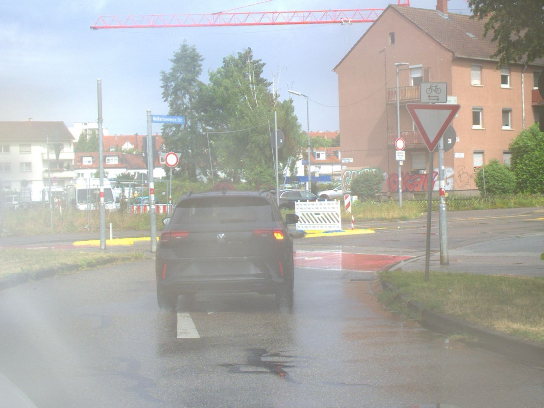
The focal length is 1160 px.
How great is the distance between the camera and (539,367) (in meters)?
10.5

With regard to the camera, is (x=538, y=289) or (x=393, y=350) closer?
(x=393, y=350)

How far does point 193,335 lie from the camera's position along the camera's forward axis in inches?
559

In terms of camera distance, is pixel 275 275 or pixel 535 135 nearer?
pixel 275 275

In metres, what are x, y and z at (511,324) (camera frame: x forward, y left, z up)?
(12.12, -2.49, -1.24)

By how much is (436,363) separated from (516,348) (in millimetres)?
960

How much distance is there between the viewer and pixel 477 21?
688 inches

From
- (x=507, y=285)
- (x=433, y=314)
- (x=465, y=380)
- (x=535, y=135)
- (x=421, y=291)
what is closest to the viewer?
(x=465, y=380)

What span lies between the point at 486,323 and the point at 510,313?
1.11 meters

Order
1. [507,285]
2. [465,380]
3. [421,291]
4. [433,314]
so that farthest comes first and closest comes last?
[507,285] → [421,291] → [433,314] → [465,380]

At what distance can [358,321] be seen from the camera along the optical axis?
46.6 ft

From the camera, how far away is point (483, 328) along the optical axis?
12028 millimetres

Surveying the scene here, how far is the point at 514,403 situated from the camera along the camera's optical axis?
8.44 m

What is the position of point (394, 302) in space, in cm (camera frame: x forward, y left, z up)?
(1588, -167, -133)

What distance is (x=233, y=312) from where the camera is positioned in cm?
1434

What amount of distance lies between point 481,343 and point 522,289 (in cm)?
506

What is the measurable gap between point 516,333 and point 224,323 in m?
4.01

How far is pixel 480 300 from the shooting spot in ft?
48.1

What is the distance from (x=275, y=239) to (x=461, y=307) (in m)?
2.39

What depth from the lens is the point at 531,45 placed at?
15632 mm

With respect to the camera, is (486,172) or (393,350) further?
(486,172)

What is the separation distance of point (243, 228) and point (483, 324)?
340cm

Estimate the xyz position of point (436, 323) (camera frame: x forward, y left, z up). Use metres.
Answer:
(13.44, -1.90, -1.36)
